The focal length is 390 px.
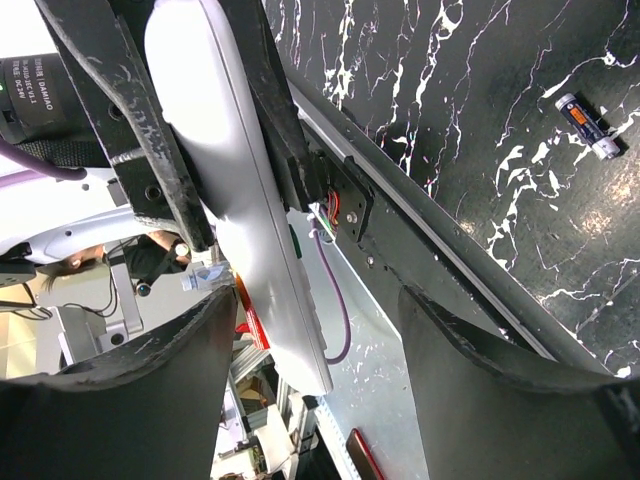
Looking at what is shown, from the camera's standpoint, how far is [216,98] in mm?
83

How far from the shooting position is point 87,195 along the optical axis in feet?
0.955

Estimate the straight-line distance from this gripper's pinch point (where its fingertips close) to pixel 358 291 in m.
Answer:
0.365

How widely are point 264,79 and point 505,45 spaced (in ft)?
0.730

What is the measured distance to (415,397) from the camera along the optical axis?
4.93 inches

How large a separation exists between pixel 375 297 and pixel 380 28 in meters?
0.284

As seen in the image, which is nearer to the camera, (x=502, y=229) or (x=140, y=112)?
(x=140, y=112)

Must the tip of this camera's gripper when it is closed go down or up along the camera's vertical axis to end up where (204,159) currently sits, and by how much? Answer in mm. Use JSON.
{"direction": "up", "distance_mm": 39}

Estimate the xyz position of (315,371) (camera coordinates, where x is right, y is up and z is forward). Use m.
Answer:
(-0.003, -0.047, 0.144)

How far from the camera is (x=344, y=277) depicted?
21.16 inches

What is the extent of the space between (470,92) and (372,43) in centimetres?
13.7

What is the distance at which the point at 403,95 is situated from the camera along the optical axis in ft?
1.159

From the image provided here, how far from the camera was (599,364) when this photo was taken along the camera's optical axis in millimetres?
244

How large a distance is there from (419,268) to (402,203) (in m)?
0.068

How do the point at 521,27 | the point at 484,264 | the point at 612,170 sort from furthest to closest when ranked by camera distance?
the point at 484,264 → the point at 521,27 → the point at 612,170

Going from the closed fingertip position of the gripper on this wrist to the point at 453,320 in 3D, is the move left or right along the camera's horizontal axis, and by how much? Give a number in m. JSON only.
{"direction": "right", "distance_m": 0.037}

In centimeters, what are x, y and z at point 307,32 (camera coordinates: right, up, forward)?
(-2.1, 26.6, 48.8)

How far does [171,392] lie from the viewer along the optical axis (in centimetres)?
8.3

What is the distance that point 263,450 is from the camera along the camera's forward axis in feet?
3.166

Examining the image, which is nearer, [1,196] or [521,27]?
[521,27]

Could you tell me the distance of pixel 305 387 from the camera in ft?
0.496

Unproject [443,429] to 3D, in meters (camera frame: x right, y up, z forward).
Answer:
(0.030, -0.046, 0.097)

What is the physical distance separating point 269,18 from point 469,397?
63.2 cm

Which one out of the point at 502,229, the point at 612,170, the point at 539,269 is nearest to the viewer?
the point at 612,170

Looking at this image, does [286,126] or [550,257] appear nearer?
[286,126]

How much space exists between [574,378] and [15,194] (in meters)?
0.353

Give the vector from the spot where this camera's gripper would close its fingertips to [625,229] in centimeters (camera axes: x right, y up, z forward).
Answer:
(16.8, 2.8, 6.5)
